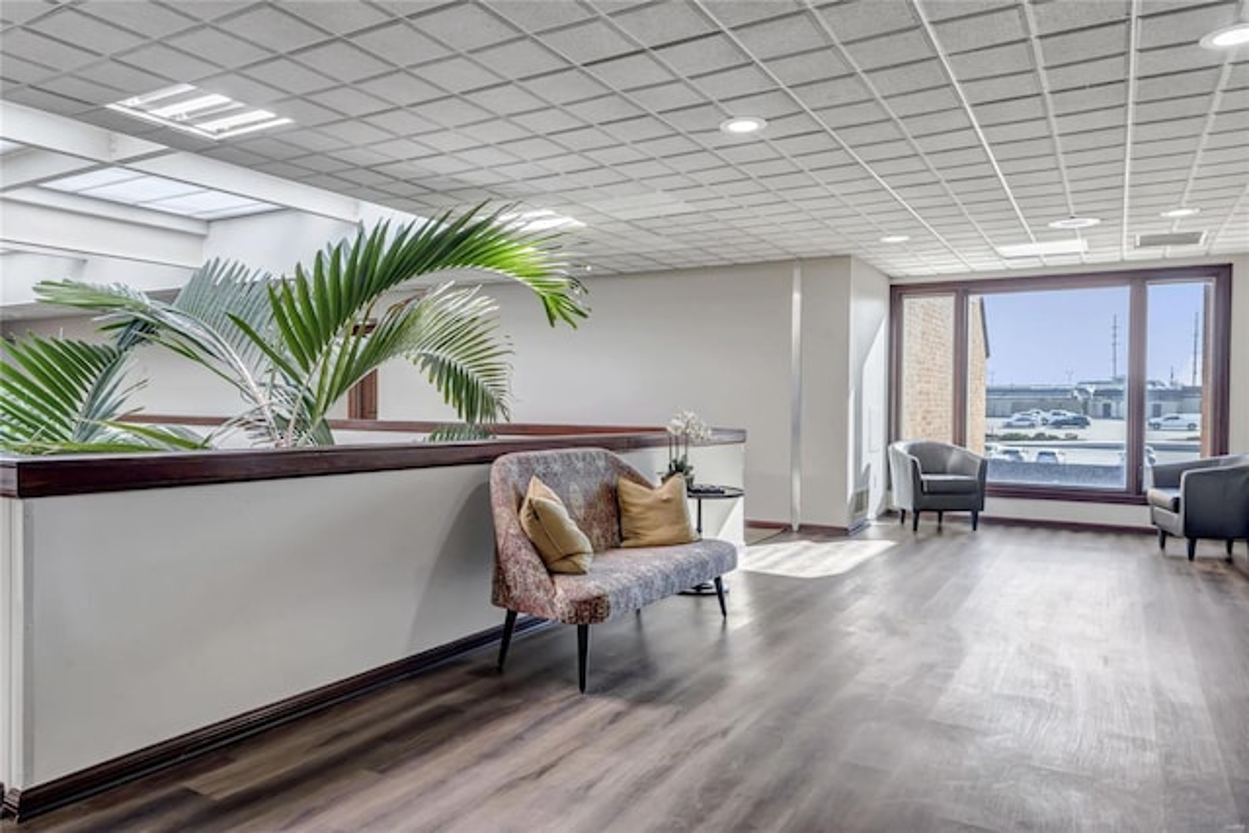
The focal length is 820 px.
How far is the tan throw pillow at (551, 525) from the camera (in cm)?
318.8
